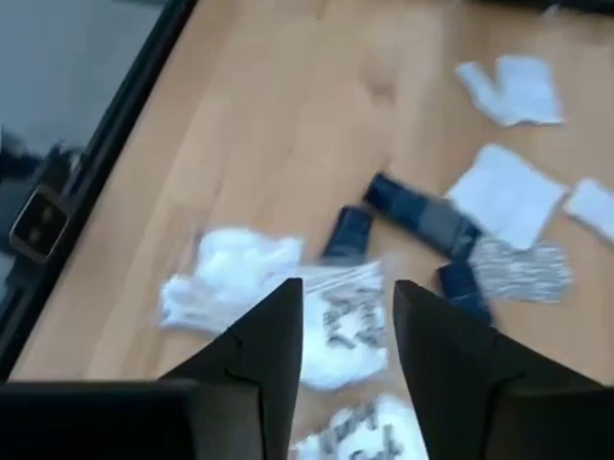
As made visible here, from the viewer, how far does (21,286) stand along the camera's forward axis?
30.3 centimetres

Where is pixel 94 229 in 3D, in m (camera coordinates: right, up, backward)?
(-0.170, 0.001, -0.333)

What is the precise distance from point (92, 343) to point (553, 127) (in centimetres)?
45.2

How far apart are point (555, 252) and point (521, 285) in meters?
0.049

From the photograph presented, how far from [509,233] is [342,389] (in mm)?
193

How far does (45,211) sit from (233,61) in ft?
0.758

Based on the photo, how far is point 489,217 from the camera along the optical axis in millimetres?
354

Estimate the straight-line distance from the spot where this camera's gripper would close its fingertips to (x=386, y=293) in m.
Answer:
0.217

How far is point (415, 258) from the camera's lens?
336 millimetres

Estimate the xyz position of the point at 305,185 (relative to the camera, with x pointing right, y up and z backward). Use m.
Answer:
(-0.002, 0.038, -0.361)

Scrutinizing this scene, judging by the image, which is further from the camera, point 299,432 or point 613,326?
point 613,326

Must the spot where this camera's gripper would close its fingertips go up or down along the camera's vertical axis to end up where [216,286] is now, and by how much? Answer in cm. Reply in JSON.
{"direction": "down", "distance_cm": 2.2}

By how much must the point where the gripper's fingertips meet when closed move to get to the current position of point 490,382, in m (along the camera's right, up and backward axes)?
(0.014, -0.005, 0.049)

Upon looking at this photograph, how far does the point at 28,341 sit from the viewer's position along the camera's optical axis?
293 millimetres

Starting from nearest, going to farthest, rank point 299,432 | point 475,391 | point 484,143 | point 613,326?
1. point 475,391
2. point 299,432
3. point 613,326
4. point 484,143

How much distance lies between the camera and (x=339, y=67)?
0.428 m

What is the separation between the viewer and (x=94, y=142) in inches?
14.38

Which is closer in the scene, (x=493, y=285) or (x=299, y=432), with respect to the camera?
(x=299, y=432)

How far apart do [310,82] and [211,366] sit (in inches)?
15.41

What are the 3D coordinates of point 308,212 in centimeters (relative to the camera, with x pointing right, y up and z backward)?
(0.2, 1.5, -35.0)

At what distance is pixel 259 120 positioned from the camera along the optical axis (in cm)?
39.0

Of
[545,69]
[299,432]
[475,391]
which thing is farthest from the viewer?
[545,69]

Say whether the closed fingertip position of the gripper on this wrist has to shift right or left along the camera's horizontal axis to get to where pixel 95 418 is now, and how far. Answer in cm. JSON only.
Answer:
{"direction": "left", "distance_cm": 3.0}

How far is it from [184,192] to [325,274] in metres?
0.144

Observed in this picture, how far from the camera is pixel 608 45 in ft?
1.540

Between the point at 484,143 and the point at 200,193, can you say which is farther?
the point at 484,143

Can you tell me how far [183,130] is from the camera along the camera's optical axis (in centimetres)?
38.1
